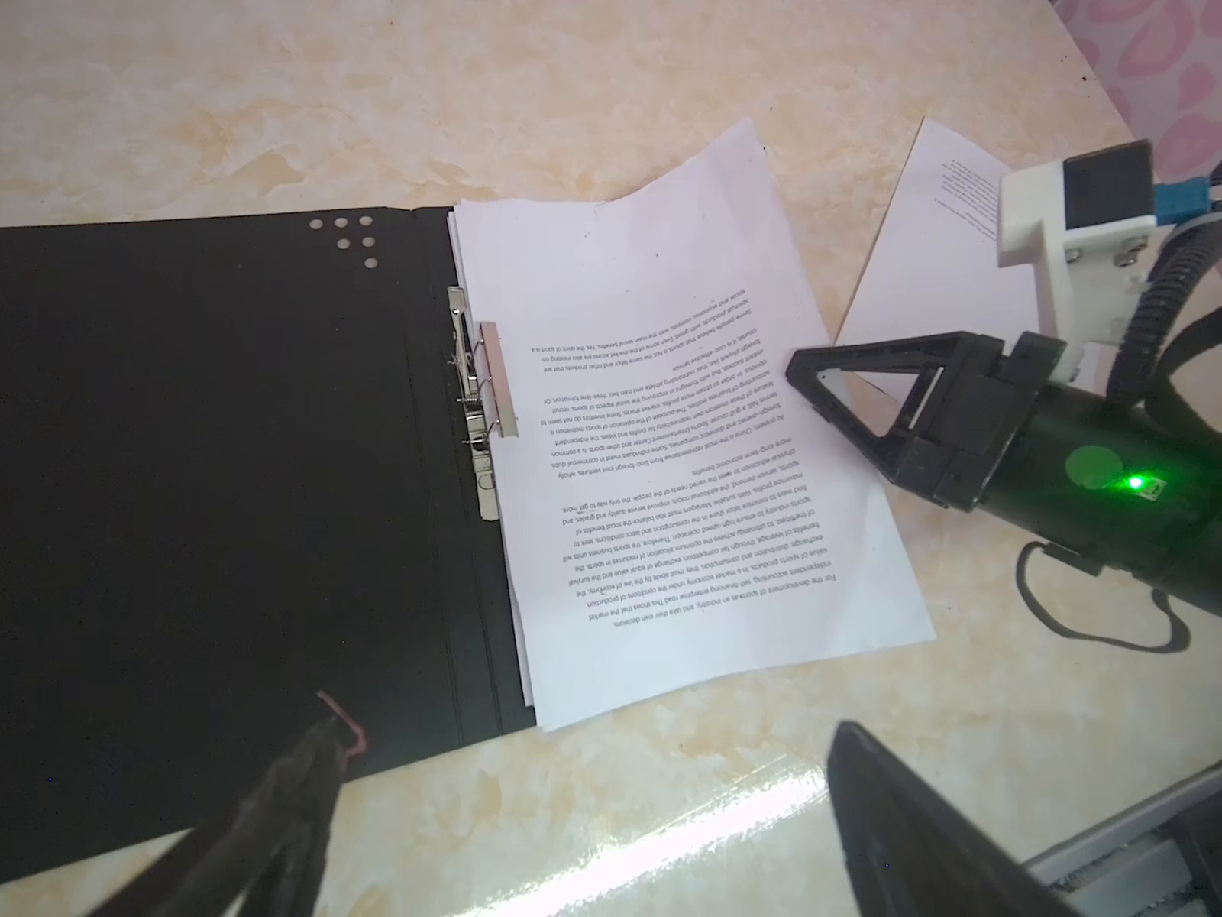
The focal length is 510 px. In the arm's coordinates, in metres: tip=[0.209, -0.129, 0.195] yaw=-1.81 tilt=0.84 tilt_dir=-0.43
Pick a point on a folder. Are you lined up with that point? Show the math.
Folder: pixel (183, 476)
Going straight down, the gripper lands at: (505, 698)
Offset right in the picture ~ -0.169 m
Offset up in the picture ~ 0.103 m
Picture right, in the arm's axes = (cos(yaw), sin(yaw)) = (cos(-1.81), sin(-1.81)) = (-0.237, -0.972)
Picture up, in the arm's axes = (-sin(yaw), cos(yaw)) = (0.972, -0.237)
Move = offset right * picture right + offset up * picture up = -0.169 * (-0.237, -0.972) + 0.103 * (0.972, -0.237) = (0.140, 0.140) m
Goal = tip + move = (0.209, -0.129) + (0.140, 0.140) = (0.349, 0.011) m
Distance to move = sqrt(0.140**2 + 0.140**2) = 0.198 m
Lined up (within 0.02 m)? 0.198 >= 0.02, so no
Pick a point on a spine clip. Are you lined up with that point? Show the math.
Spine clip: pixel (481, 398)
Going straight down, the gripper lands at: (505, 698)
Offset right in the picture ~ -0.020 m
Offset up in the picture ~ 0.156 m
Picture right, in the arm's axes = (cos(yaw), sin(yaw)) = (cos(-1.81), sin(-1.81)) = (-0.237, -0.972)
Picture up, in the arm's axes = (-sin(yaw), cos(yaw)) = (0.972, -0.237)
Move = offset right * picture right + offset up * picture up = -0.020 * (-0.237, -0.972) + 0.156 * (0.972, -0.237) = (0.156, -0.018) m
Goal = tip + move = (0.209, -0.129) + (0.156, -0.018) = (0.365, -0.147) m
Distance to move = sqrt(0.156**2 + (-0.018)**2) = 0.157 m
Lined up (within 0.02 m)? 0.157 >= 0.02, so no
